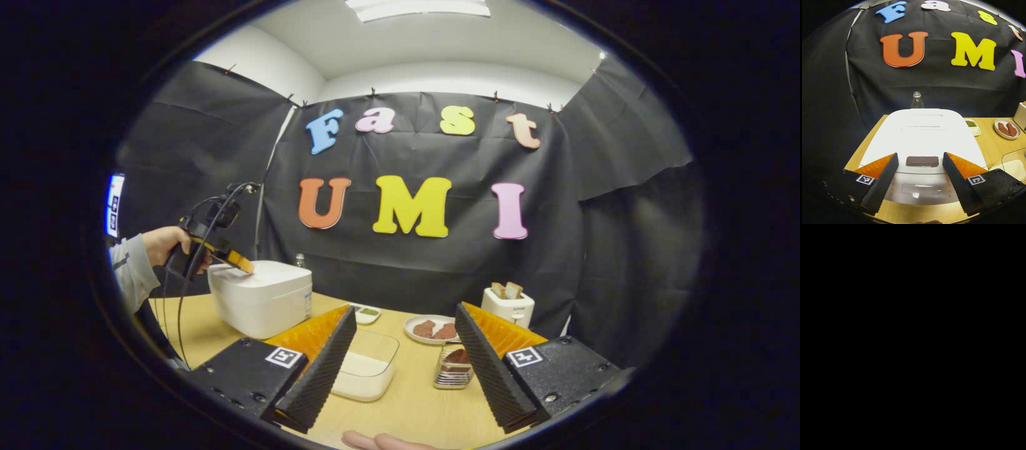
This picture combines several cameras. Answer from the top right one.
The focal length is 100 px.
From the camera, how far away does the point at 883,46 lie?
0.488 m

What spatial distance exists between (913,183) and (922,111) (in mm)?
245

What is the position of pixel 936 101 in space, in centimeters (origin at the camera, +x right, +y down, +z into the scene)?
(15.0, -8.2, 64.9)

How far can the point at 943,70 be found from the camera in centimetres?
53.9

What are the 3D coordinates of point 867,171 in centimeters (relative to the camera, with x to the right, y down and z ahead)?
(-5.7, 7.7, 8.7)

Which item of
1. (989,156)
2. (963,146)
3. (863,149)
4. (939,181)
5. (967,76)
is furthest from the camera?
(967,76)

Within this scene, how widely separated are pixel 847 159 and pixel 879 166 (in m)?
0.795

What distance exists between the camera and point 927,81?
58.8 centimetres

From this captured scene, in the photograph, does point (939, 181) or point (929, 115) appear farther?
point (929, 115)

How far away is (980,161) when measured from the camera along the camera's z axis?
0.418ft

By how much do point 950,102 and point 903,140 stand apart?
0.529 meters

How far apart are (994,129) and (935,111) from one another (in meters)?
0.417

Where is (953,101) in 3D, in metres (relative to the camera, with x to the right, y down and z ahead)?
(0.264, -0.087, 0.636)

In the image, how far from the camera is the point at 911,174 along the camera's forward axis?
5.06 inches

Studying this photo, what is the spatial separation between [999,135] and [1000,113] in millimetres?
406

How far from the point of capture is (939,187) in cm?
10.2

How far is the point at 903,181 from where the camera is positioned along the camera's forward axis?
0.116 metres

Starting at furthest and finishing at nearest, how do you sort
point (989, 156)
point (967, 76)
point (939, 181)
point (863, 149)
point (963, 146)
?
point (967, 76) → point (863, 149) → point (989, 156) → point (963, 146) → point (939, 181)

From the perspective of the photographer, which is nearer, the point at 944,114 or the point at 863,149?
the point at 944,114

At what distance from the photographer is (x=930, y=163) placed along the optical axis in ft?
0.476

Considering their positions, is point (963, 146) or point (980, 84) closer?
point (963, 146)

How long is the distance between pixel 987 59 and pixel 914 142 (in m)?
0.708

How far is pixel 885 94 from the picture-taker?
0.656 m
